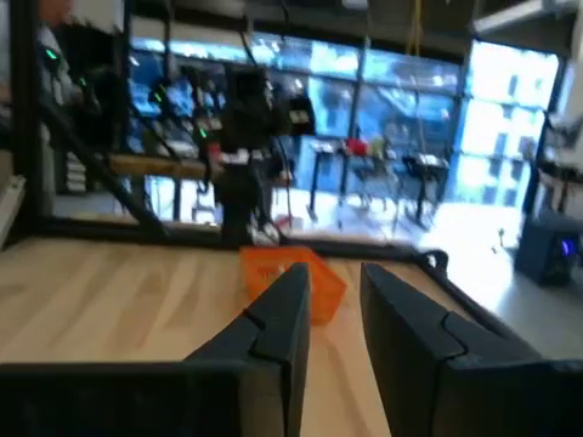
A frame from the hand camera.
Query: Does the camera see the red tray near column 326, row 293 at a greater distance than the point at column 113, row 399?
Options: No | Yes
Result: Yes
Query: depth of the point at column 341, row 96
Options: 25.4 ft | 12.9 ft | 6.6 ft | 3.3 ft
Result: 12.9 ft
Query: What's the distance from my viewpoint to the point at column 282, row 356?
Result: 0.2 ft
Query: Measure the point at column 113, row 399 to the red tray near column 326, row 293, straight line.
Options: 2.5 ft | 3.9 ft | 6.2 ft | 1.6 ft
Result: 1.6 ft
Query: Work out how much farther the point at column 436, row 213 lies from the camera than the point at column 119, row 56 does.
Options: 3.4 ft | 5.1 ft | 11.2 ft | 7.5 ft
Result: 7.5 ft
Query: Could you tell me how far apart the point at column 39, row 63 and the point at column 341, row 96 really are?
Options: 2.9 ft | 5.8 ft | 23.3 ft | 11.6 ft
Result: 11.6 ft
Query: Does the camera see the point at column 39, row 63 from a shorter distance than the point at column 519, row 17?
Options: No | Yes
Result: Yes
